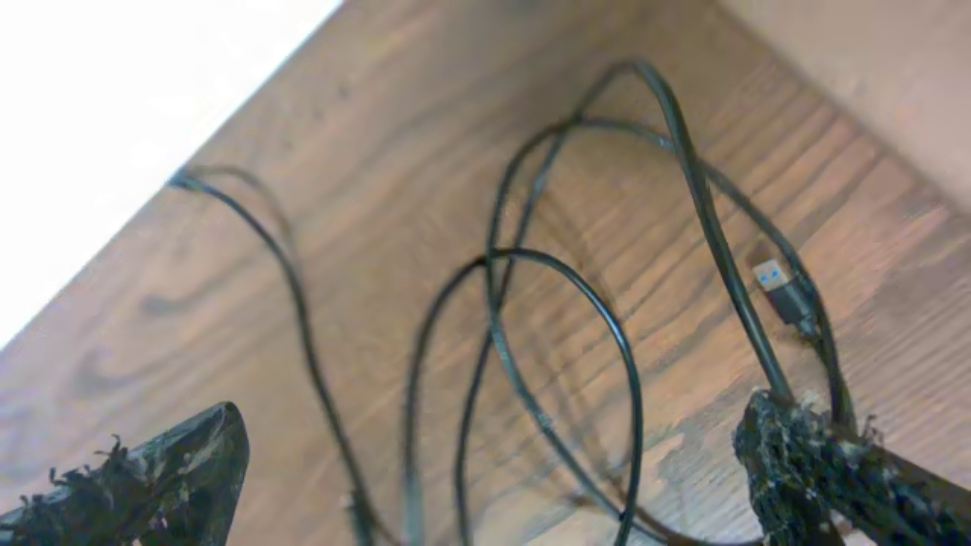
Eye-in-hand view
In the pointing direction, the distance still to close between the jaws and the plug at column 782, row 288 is thirteen centimetres.
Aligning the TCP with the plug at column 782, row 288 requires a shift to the right.
